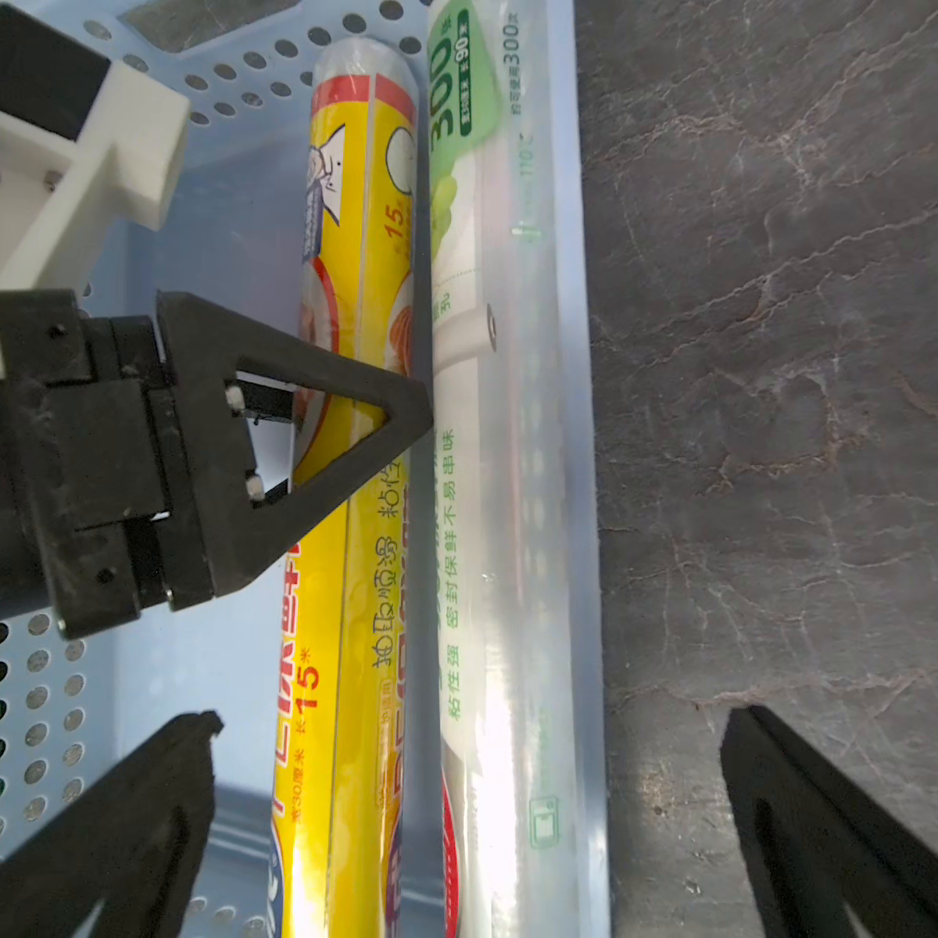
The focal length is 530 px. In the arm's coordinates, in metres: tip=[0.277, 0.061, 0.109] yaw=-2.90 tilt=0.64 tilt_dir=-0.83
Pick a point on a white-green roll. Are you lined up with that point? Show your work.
White-green roll: at (481, 528)
Where the gripper would land if lowered vertically: (537, 663)
Error right in the image ≈ -0.016 m
Error up in the image ≈ 0.036 m
Image right, in the arm's axes = (cos(yaw), sin(yaw)) = (cos(-2.90), sin(-2.90)) = (-0.971, -0.239)
Image up, in the arm's axes = (-sin(yaw), cos(yaw)) = (0.239, -0.971)
Move = error right × image right + error up × image up = -0.016 × (-0.971, -0.239) + 0.036 × (0.239, -0.971) = (0.024, -0.031) m
Target = tip + move = (0.277, 0.061) + (0.024, -0.031) = (0.301, 0.030) m
Length of the move = √(0.024² + (-0.031)²) = 0.039 m
Lined up (within 0.02 m)? 0.039 ≥ 0.02, so no
